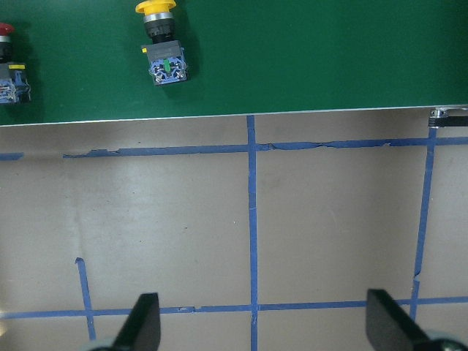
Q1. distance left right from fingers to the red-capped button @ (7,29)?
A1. Best guess: 9.6 in to the left.

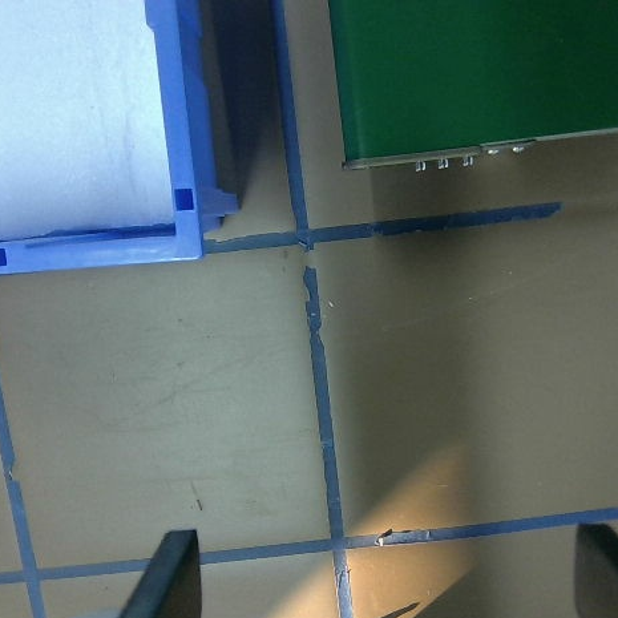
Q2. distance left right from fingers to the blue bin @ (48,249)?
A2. Best guess: 6.0 in to the left.

